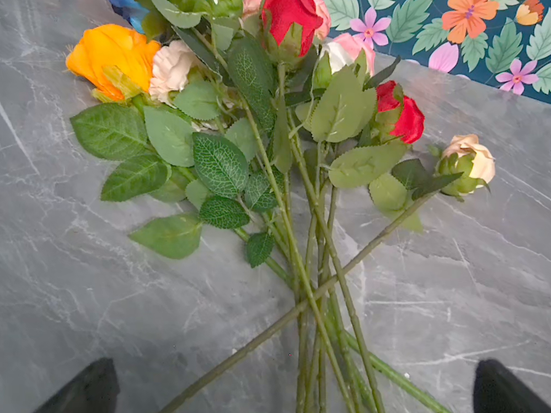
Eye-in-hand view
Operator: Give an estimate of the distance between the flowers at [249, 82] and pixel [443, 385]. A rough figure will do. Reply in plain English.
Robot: In the real scene, the flowers at [249, 82] and pixel [443, 385] are separated by 23 centimeters, point to point.
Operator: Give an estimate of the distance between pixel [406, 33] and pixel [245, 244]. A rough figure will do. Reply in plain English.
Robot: In the real scene, pixel [406, 33] and pixel [245, 244] are separated by 40 centimeters, point to point.
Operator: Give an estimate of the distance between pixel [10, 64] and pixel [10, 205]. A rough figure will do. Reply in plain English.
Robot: In the real scene, pixel [10, 64] and pixel [10, 205] are separated by 15 centimeters, point to point.
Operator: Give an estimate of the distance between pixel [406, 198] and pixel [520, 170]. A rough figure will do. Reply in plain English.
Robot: In the real scene, pixel [406, 198] and pixel [520, 170] are separated by 19 centimeters, point to point.
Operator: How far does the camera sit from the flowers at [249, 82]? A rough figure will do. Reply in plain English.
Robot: The depth of the flowers at [249, 82] is 27 centimeters.
